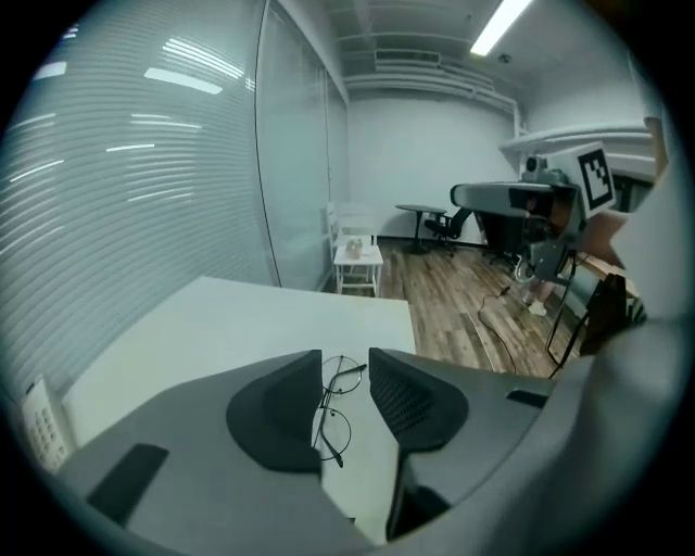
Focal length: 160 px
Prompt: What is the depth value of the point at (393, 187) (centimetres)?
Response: Its depth is about 261.8 cm.

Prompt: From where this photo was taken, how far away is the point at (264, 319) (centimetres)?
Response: 27.7 cm.

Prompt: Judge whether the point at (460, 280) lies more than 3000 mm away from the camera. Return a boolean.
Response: false

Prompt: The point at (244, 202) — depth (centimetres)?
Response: Estimated at 60.8 cm.

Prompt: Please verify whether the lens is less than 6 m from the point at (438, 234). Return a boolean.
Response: true

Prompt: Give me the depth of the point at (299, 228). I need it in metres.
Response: That's 1.103 m.

